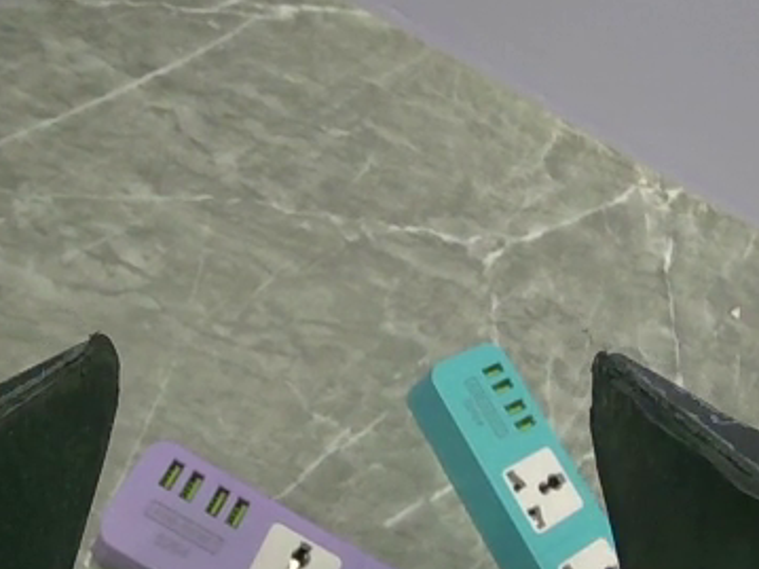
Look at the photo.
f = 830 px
Would you disagree or agree that, from the camera's view, the purple power strip located at [191, 536] is not on the gripper's left?
disagree
Suppose this picture is shown in a mirrored, selfie-style preview. Does the purple power strip located at [191, 536] appear on the left or right side of the teal power strip located at [529, 504]?
right
